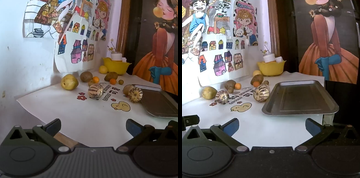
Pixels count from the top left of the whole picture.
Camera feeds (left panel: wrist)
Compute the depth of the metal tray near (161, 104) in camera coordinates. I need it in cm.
Roughly 34.5 cm.
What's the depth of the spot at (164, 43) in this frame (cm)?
Maybe 72.4 cm.
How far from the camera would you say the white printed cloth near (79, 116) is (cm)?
Roughly 23.2 cm.
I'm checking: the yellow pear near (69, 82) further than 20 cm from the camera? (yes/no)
yes
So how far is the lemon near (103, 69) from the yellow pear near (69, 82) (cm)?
About 37.8 cm.
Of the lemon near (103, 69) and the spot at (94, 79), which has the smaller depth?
The spot at (94, 79), it seems.
